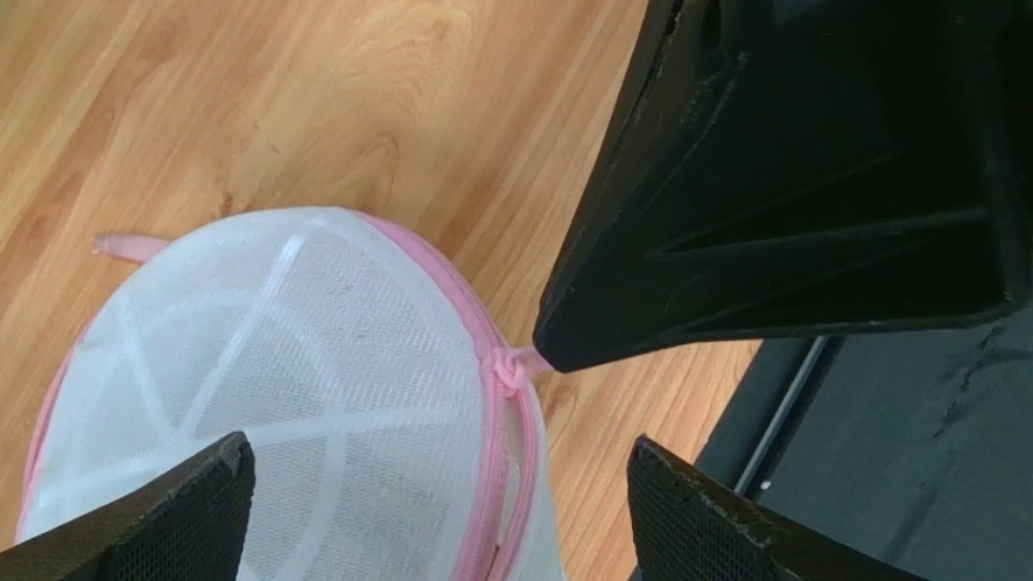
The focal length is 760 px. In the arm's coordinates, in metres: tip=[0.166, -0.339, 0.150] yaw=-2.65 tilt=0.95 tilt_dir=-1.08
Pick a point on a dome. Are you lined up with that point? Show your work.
Dome: pixel (438, 457)
Spot straight below the gripper: (438, 450)
Error right in the image ≈ 0.000 m
Error up in the image ≈ -0.002 m
Image right, in the arm's axes = (cos(yaw), sin(yaw)) = (cos(-2.65), sin(-2.65)) = (-0.882, -0.472)
Image up, in the arm's axes = (-sin(yaw), cos(yaw)) = (0.472, -0.882)
Move = error right × image right + error up × image up = 0.000 × (-0.882, -0.472) + (-0.002) × (0.472, -0.882) = (-0.001, 0.002) m
Target = tip + move = (0.166, -0.339) + (-0.001, 0.002) = (0.165, -0.337) m
Distance to move = √((-0.001)² + 0.002²) = 0.002 m
Lined up (within 0.02 m)? 0.002 < 0.02, so yes
